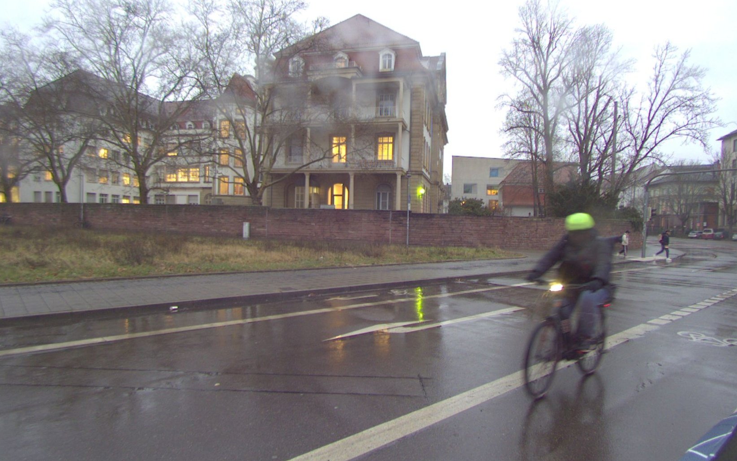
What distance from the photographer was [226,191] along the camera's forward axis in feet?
224

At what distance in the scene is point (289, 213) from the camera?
3211cm

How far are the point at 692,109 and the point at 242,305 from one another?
116 feet

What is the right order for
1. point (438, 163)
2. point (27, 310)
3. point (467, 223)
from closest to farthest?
point (27, 310)
point (467, 223)
point (438, 163)

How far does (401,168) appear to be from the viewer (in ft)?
132

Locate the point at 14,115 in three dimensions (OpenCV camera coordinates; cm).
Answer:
(-2889, -900, 3488)

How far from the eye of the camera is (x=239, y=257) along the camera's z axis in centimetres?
1395

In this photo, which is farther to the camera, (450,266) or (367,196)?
(367,196)

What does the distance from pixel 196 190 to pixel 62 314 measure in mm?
71200

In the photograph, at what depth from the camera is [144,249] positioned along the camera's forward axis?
14912 mm

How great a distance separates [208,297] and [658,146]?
1535 inches

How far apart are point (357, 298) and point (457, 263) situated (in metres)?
8.61

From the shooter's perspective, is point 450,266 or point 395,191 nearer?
point 450,266

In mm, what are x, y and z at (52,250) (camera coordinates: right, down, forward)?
(-9485, 575, 12882)

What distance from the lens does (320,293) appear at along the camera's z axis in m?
10.2

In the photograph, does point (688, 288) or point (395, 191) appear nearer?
point (688, 288)

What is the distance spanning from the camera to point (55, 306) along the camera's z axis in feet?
23.5

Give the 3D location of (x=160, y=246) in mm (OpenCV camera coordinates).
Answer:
(-7370, 549, 15357)

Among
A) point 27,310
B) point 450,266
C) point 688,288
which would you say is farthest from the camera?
point 450,266

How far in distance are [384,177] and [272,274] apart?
3251 cm

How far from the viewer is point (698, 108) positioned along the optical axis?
117 feet

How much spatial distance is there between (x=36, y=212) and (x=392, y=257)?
4076cm

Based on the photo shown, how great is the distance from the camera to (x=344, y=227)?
31269 millimetres
